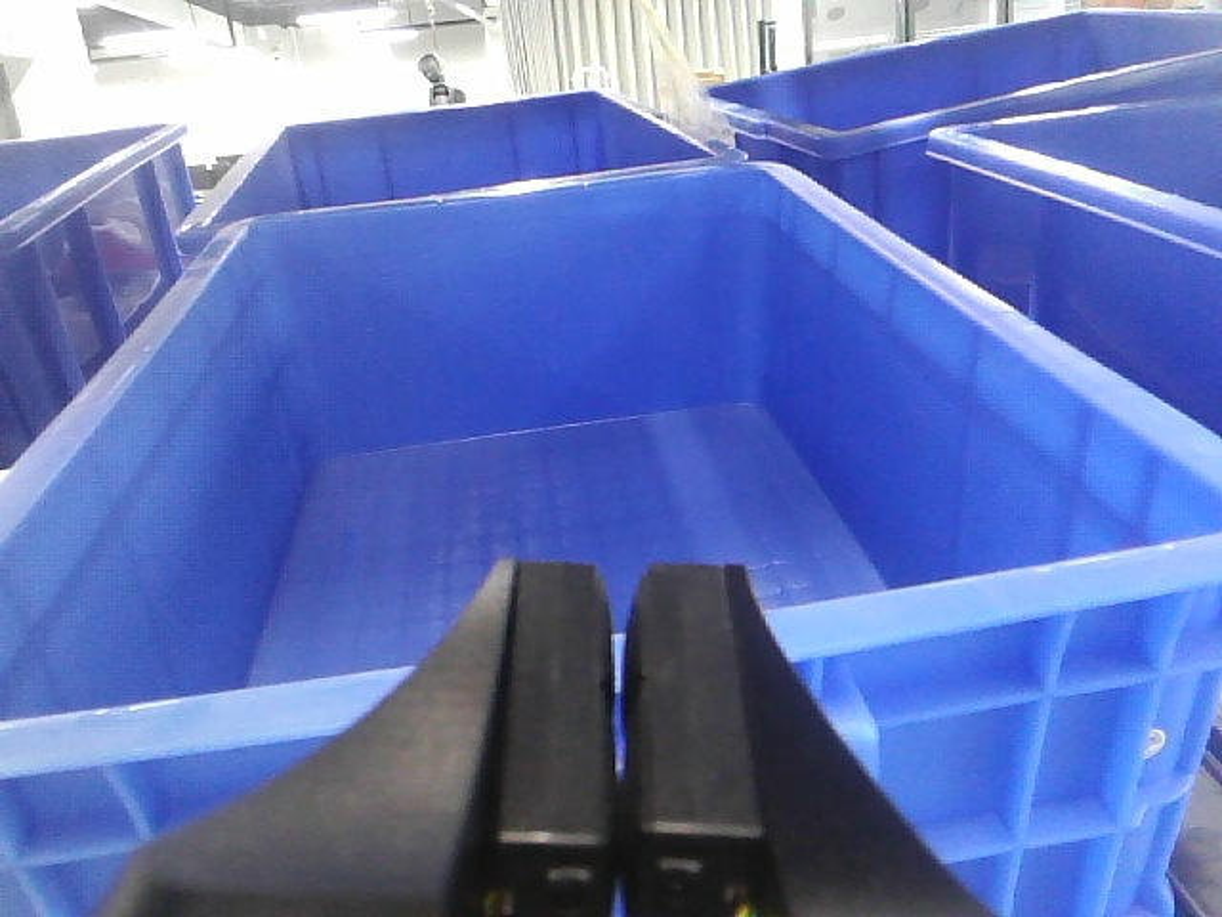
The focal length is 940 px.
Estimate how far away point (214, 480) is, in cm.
41.6
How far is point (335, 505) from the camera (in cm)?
54.8
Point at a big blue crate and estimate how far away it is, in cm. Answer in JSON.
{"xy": [413, 153], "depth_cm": 93.5}
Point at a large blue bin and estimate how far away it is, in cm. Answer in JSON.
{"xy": [1089, 211], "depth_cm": 46.3}
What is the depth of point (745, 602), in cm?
11.0
